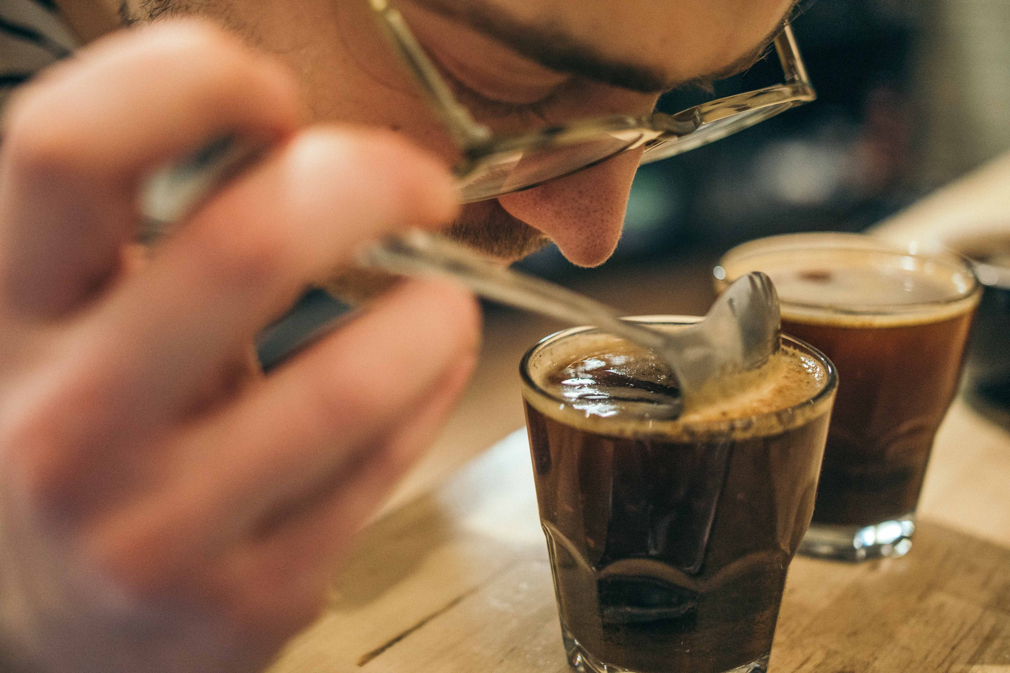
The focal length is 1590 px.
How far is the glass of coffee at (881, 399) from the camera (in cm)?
50.9
